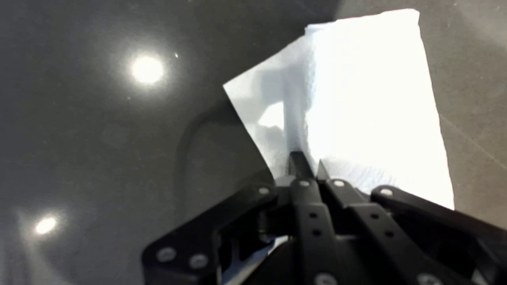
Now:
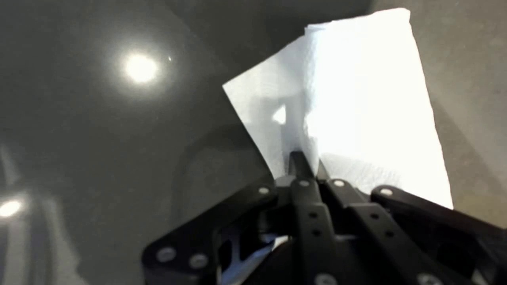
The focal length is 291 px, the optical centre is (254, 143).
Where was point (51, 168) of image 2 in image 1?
[154, 145]
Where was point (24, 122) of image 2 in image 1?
[123, 103]
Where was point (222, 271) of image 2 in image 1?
on the gripper
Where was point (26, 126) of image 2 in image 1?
[126, 107]
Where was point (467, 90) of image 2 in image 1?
out of view
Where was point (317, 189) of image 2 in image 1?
on the gripper
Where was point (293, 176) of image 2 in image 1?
on the gripper
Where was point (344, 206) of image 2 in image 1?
on the gripper
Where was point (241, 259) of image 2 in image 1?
on the gripper
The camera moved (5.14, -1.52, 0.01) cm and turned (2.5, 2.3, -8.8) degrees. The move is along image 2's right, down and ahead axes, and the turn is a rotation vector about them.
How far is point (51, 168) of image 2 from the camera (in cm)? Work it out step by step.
Same point in image 1: (154, 145)
Lens distortion: small
Without the rotation = (154, 145) rotated by (-2.5, -2.3, 8.8) degrees = (141, 141)
Disparity in x = 141 - 51 = 90 px
Pixels from centre = 141 - 254 = -113 px
Depth = (focal length * move right - pixels from centre * move ahead) / disparity = (291 * 5.14 - (-113) * 0.01) / 90 = (1495.74 - (-1.13)) / 90 = 1496.87 / 90 = 16.6 cm
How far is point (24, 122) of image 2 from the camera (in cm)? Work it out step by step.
Same point in image 1: (123, 103)
Lens distortion: small
Without the rotation = (123, 103) rotated by (-2.5, -2.3, 8.8) degrees = (116, 95)
Disparity in x = 116 - 24 = 92 px
Pixels from centre = 116 - 254 = -138 px
Depth = (focal length * move right - pixels from centre * move ahead) / disparity = (291 * 5.14 - (-138) * 0.01) / 92 = (1495.74 - (-1.38)) / 92 = 1497.12 / 92 = 16.3 cm
